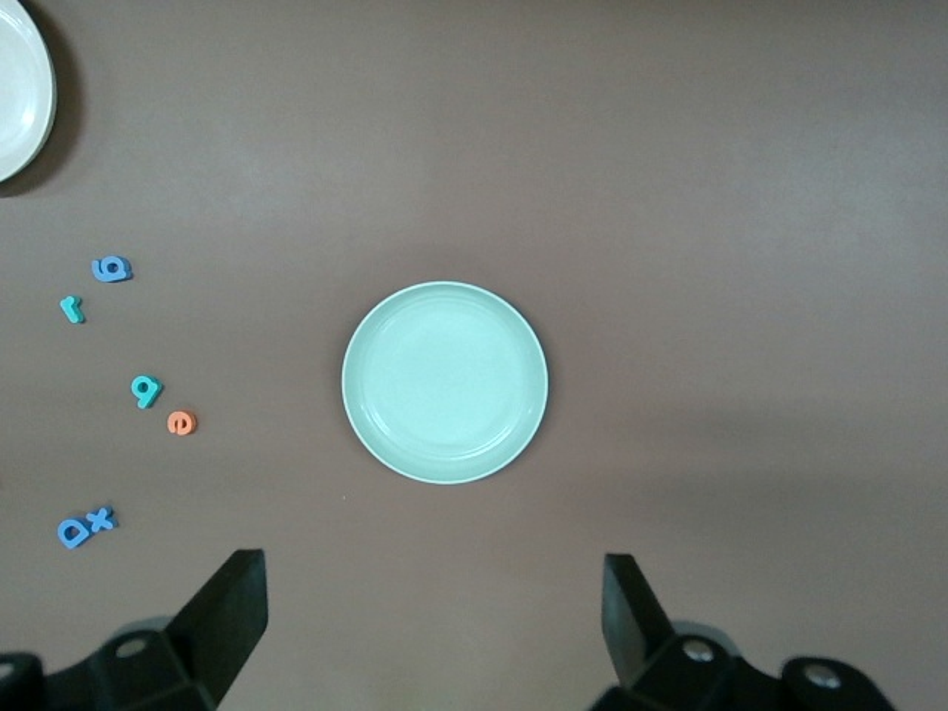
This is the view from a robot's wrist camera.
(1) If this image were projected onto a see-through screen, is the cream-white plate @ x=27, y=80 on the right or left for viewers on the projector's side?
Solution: left
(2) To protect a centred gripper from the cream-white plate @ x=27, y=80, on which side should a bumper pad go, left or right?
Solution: left
